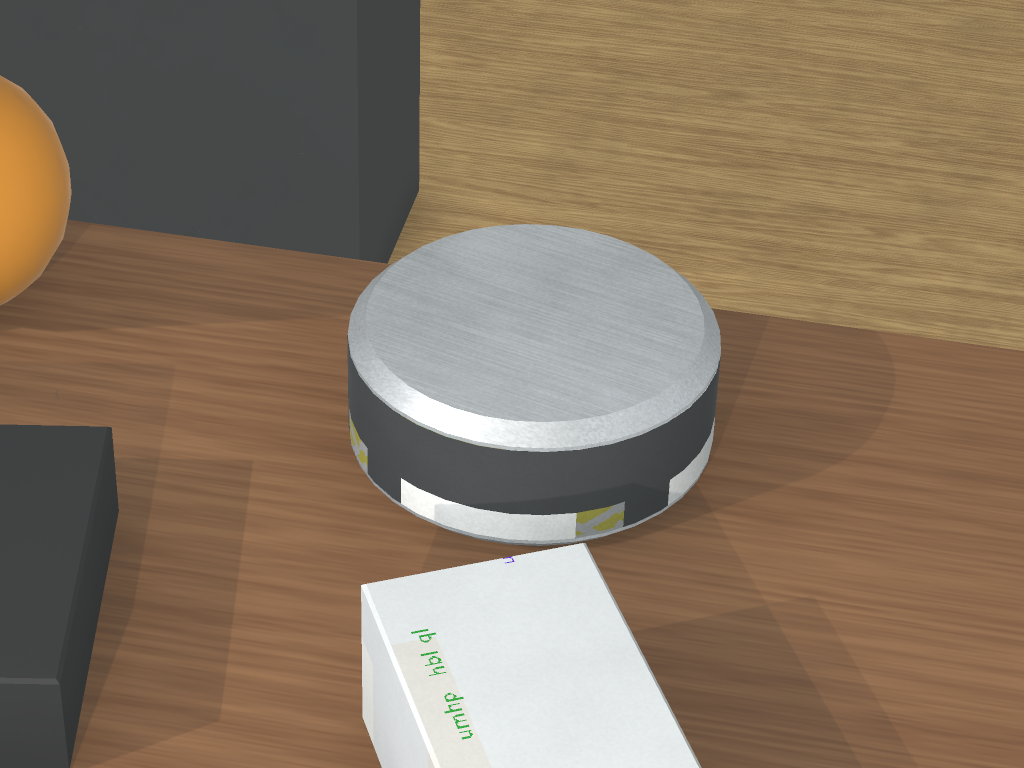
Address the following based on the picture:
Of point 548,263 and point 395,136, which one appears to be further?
point 395,136

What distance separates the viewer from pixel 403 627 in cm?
49.5

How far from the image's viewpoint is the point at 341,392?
2.023ft

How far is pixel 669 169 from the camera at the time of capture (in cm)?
211.0

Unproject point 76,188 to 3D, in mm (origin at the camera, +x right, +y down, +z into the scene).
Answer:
(-321, -144, 1892)

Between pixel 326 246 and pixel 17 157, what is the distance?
4.175ft

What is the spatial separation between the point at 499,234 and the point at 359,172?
123.7cm

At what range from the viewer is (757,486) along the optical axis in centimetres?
59.2

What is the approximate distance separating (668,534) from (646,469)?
0.02 m

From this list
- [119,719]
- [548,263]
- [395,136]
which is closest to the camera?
[119,719]

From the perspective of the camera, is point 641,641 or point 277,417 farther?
point 277,417

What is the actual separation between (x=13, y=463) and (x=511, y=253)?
0.13 m

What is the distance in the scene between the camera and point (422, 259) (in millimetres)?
600

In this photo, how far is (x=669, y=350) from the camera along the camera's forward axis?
0.57 m

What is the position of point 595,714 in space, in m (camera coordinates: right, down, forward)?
(0.016, 0.061, 0.478)

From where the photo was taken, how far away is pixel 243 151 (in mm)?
1843

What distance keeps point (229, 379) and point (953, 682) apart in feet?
0.62

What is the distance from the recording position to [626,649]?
0.49m

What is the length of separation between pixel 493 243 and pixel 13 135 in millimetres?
116

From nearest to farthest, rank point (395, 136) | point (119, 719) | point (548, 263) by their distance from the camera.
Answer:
point (119, 719) < point (548, 263) < point (395, 136)

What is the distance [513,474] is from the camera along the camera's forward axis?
55.6 cm

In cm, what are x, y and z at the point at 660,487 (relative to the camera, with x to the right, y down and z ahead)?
(3.3, 2.3, 57.2)
